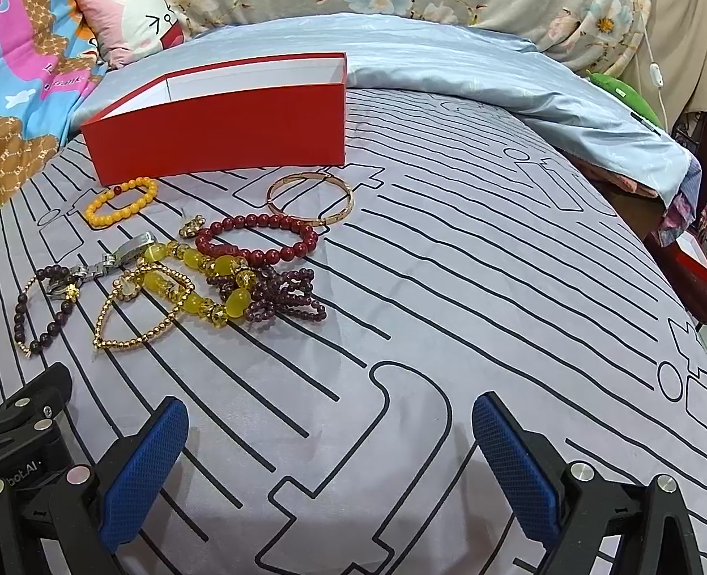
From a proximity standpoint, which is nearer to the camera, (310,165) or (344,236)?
(344,236)

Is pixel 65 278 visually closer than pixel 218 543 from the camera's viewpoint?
No

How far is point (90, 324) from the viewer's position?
0.502 feet

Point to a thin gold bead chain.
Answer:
(143, 311)

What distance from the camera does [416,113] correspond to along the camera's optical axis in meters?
0.357

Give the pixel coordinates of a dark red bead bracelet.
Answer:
(255, 241)

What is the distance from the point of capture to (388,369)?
143 millimetres

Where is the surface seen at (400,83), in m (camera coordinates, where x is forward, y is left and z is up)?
(0.418, -0.068, 0.277)

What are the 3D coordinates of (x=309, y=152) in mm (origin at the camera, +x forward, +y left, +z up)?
(251, 32, 102)

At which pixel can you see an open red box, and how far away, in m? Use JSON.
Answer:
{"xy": [222, 130], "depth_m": 0.231}

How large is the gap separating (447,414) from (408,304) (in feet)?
0.189

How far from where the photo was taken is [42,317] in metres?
0.154

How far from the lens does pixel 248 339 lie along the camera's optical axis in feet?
0.496

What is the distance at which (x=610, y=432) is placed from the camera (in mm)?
118

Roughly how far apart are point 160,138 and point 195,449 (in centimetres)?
23.4

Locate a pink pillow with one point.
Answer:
(131,22)

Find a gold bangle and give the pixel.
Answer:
(310, 195)

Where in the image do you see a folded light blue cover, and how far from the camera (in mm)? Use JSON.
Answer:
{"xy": [499, 79], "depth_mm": 445}

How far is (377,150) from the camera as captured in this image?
28.2 cm

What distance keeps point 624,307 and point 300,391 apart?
192mm

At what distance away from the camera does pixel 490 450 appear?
98 millimetres

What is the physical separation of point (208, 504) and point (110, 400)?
68 mm

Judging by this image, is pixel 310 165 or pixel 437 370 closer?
pixel 437 370
